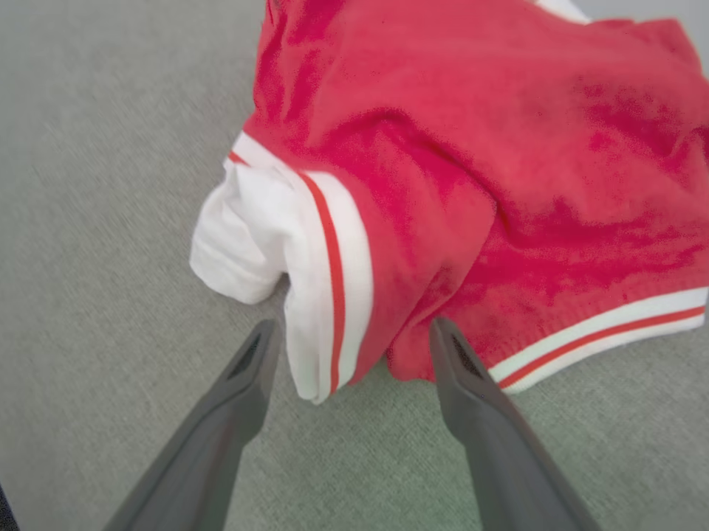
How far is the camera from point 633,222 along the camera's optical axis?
134 millimetres

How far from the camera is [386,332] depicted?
124mm

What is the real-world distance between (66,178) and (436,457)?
0.24 m

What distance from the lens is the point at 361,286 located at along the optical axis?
11.3 cm

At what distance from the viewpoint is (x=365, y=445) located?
0.15 m

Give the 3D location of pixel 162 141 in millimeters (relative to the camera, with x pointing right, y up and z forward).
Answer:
(-112, 72, 206)

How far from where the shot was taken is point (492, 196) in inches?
5.09

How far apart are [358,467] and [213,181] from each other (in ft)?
0.51

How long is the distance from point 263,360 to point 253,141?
0.350 feet

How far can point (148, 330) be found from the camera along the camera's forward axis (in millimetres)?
169

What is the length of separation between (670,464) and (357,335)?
13.8 centimetres

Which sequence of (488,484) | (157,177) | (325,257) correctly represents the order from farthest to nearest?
(157,177) > (325,257) > (488,484)

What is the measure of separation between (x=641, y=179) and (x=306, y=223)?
0.12m

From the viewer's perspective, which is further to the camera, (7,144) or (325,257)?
(7,144)

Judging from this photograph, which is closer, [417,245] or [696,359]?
[417,245]

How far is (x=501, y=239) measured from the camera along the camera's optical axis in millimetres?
138

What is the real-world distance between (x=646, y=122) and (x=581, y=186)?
3.5 cm

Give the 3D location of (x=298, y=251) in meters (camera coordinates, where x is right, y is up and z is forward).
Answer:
(-0.017, 0.004, 0.112)

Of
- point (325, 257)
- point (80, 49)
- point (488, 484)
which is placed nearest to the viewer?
point (488, 484)

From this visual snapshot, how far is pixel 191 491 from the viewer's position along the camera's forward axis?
6.0 cm

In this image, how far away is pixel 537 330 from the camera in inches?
5.48

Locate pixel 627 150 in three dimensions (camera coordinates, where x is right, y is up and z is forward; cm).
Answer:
(9.9, 4.2, 13.3)

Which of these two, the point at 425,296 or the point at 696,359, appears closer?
the point at 425,296
